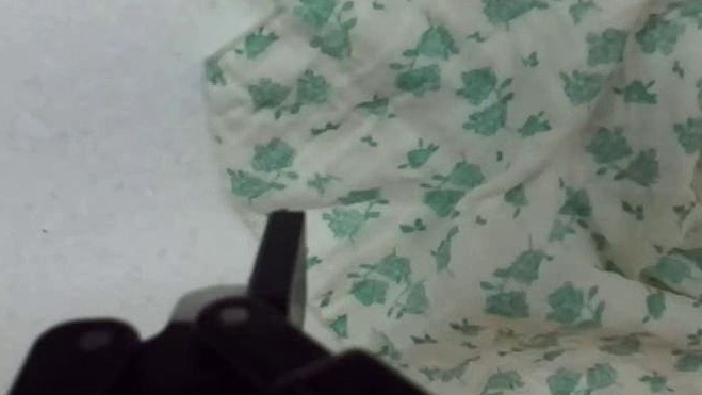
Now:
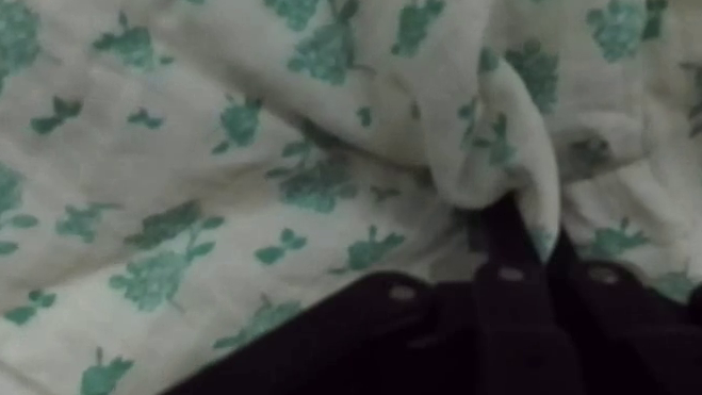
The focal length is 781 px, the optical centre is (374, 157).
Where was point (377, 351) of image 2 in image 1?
on the gripper
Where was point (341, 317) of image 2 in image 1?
on the gripper
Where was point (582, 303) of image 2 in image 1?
on the gripper
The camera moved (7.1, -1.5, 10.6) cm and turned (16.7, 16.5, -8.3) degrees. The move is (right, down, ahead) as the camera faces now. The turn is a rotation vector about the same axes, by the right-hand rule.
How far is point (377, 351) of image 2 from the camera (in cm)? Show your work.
Same point in image 1: it moves with the camera, so can't triangulate
Depth by eye ≈ 11.0 cm
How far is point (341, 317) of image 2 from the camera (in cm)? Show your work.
Same point in image 1: it moves with the camera, so can't triangulate
Depth by eye ≈ 11.4 cm
